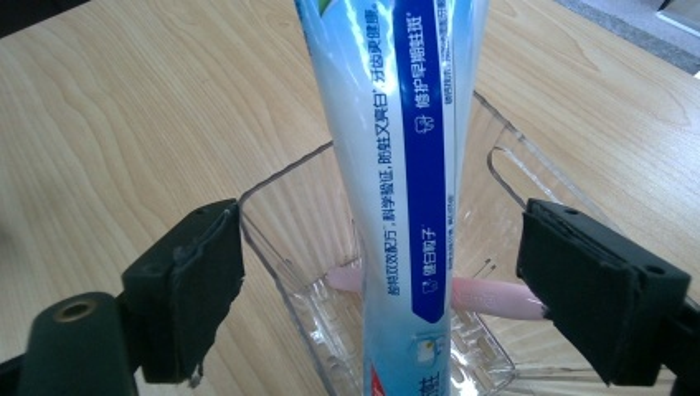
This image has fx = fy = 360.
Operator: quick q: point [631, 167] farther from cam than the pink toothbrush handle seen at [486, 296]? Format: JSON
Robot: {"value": true}
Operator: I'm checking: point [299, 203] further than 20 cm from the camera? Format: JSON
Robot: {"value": false}
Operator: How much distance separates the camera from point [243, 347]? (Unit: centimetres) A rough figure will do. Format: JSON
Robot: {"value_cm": 20}
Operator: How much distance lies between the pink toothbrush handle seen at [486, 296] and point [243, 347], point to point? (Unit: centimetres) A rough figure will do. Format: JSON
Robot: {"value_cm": 14}
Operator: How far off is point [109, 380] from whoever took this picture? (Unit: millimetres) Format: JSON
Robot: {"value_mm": 48}
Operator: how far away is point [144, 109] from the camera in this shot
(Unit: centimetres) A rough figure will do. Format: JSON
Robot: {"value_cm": 28}
